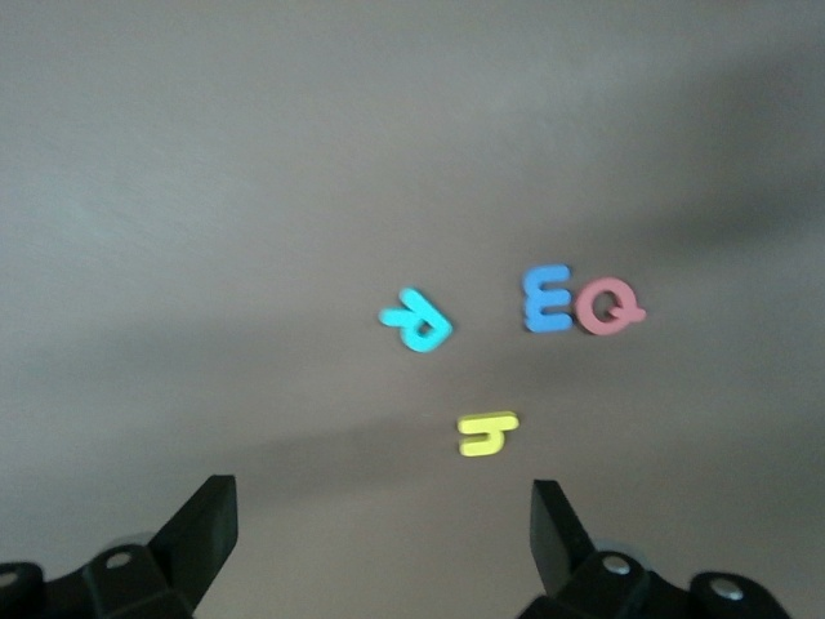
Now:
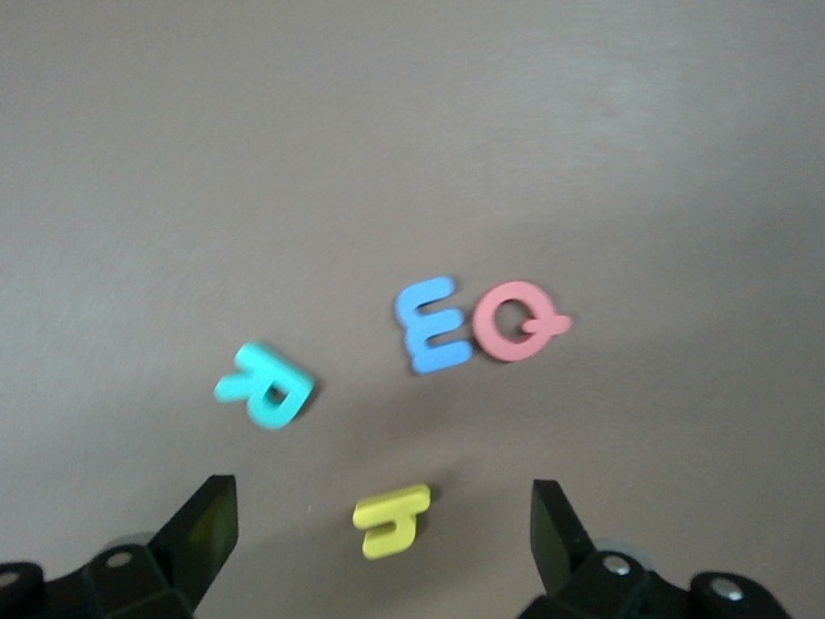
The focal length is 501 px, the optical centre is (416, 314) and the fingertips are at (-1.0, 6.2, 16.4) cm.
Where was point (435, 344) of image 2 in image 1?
[546, 313]
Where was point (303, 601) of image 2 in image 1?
[409, 478]
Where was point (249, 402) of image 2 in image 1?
[403, 330]
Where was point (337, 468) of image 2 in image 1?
[456, 388]
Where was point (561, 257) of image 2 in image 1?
[648, 266]
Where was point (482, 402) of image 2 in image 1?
[569, 360]
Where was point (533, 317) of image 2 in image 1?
[619, 306]
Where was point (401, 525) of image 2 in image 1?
[493, 437]
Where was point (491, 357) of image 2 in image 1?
[584, 329]
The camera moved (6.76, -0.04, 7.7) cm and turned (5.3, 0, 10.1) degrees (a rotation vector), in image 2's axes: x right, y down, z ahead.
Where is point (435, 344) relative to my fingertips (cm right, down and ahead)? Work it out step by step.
Same point in image 1: (546, 313)
Lens distortion: small
With the camera's turn undone = (546, 313) rotated by (-5.3, 0, -10.1) degrees = (548, 336)
Disparity in x = 548 - 435 = 113 px
Pixels from centre = 548 - 416 = 132 px
Depth = (focal length × move right - pixels from centre × move ahead) / disparity = (501 × 6.76 - 132 × 7.7) / 113 = (3386.76 - 1016.4) / 113 = 2370.36 / 113 = 21.0 cm
Right of the camera = (x - centre x) × depth / focal length = (435 - 416) × 21.0 / 501 = 0.8 cm
Down from the camera = (y - centre y) × depth / focal length = (344 - 314) × 21.0 / 501 = 1.3 cm
Offset = (right, down, depth) - fingertips = (0.8, 1.3, 21.0) - (-1.0, 6.2, 16.4) = (1.8, -4.9, 4.6) cm
Would the fingertips close on that exact spot? no
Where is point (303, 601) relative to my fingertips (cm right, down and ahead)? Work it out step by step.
Same point in image 1: (409, 478)
Lens distortion: small
With the camera's turn undone = (409, 478) rotated by (-5.3, 0, -10.1) degrees = (443, 529)
Disparity in x = 443 - 303 = 140 px
Pixels from centre = 443 - 416 = 27 px
Depth = (focal length × move right - pixels from centre × move ahead) / disparity = (501 × 6.76 - 27 × 7.7) / 140 = (3386.76 - 207.9) / 140 = 3178.86 / 140 = 22.7 cm
Right of the camera = (x - centre x) × depth / focal length = (303 - 416) × 22.7 / 501 = -5.1 cm
Down from the camera = (y - centre y) × depth / focal length = (601 - 314) × 22.7 / 501 = 13.0 cm
Offset = (right, down, depth) - fingertips = (-5.1, 13.0, 22.7) - (-1.0, 6.2, 16.4) = (-4.1, 6.8, 6.3) cm
Would the fingertips close on that exact spot? no
